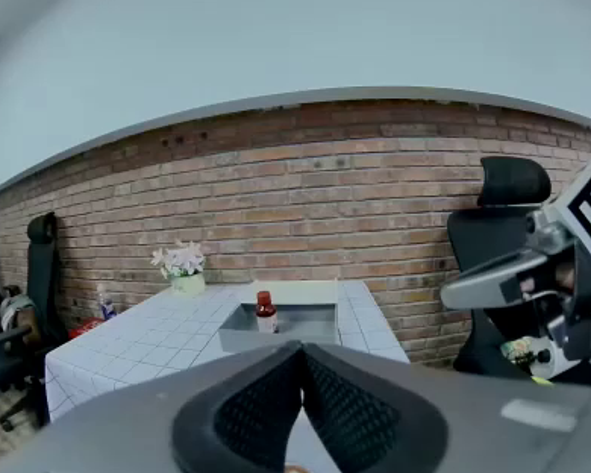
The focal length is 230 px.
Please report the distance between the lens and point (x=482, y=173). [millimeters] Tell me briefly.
In camera coordinates, point (x=482, y=173) has a depth of 769 mm.
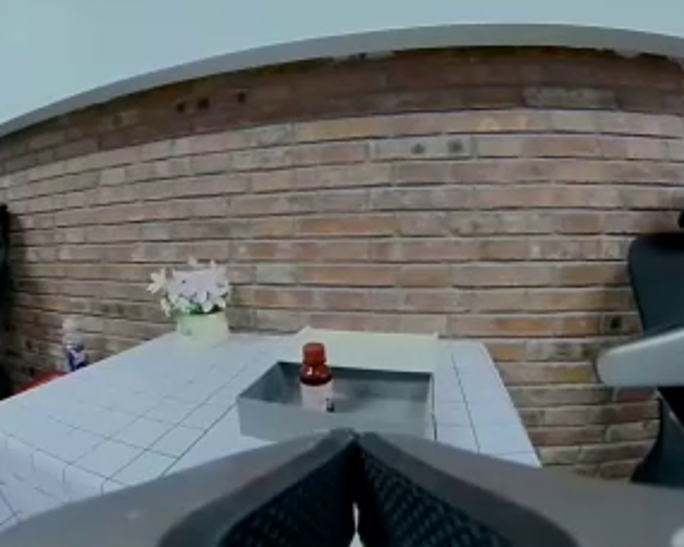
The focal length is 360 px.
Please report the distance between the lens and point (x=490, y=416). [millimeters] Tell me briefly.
In camera coordinates, point (x=490, y=416) has a depth of 480 mm.
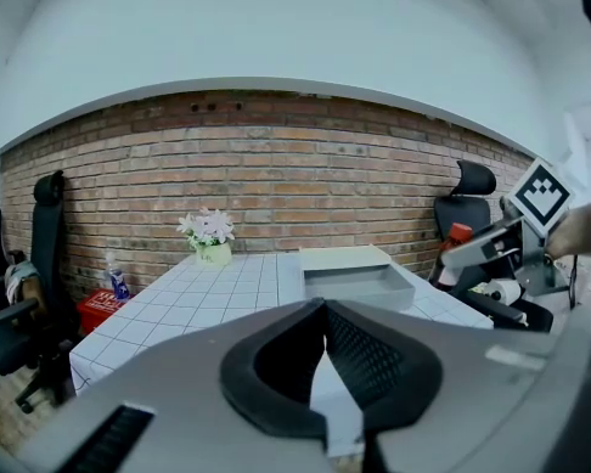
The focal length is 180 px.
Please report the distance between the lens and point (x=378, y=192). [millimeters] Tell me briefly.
In camera coordinates, point (x=378, y=192) has a depth of 777 mm.
